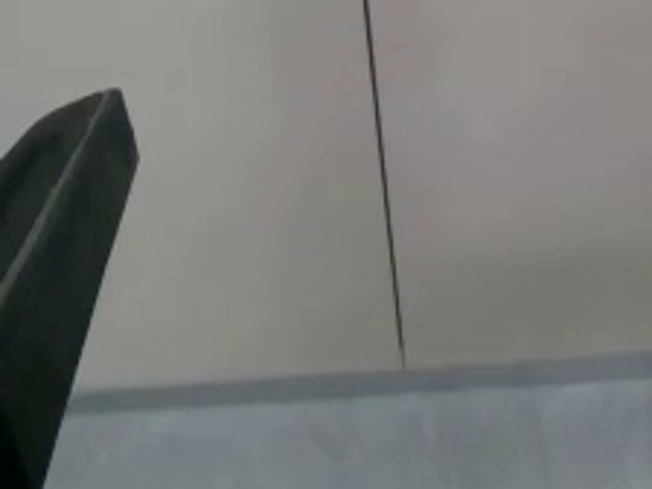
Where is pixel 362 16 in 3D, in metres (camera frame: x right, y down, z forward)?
(0.023, -0.144, 0.584)

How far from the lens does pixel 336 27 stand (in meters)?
0.592

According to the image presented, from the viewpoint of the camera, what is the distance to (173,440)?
99.6 cm

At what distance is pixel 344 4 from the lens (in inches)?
22.80

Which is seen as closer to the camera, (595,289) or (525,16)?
(525,16)

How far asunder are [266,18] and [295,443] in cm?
51.8

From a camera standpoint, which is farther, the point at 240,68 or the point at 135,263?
the point at 135,263

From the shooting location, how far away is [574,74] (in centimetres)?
61.7

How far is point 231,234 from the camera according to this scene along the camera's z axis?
0.737 meters

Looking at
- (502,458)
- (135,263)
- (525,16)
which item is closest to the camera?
(525,16)

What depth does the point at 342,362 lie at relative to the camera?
2.849ft

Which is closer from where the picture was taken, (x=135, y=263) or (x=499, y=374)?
(x=135, y=263)

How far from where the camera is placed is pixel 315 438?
97.9 cm

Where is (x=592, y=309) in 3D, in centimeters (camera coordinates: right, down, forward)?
(23.3, 5.7, 81.7)

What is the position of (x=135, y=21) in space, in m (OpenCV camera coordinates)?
(-0.118, -0.139, 0.590)

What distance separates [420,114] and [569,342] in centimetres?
31.3

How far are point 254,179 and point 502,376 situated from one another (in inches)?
16.33

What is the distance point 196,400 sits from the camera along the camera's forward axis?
1007mm

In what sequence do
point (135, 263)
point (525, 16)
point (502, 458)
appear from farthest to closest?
1. point (502, 458)
2. point (135, 263)
3. point (525, 16)

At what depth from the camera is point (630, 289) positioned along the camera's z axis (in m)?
0.792

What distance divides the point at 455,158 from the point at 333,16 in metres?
0.152

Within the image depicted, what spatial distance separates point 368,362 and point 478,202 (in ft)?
0.734
